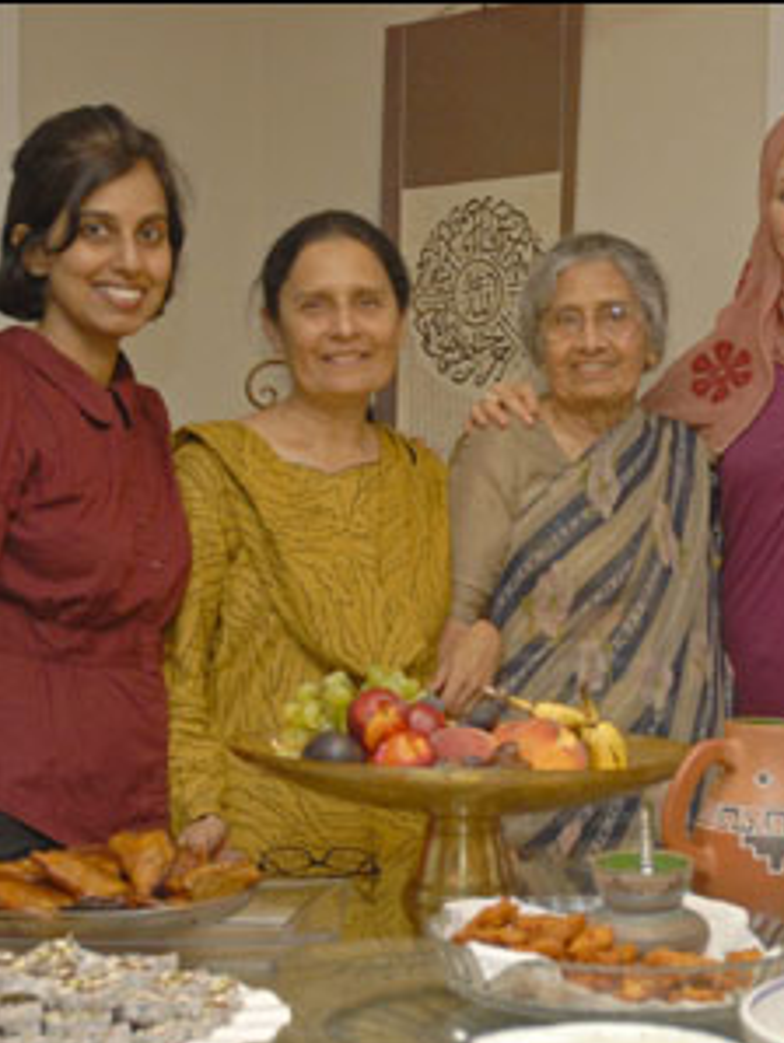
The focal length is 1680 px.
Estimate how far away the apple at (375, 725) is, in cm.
150.4
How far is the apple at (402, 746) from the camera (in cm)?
144.5
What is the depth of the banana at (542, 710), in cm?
154.0
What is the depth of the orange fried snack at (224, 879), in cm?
137.6
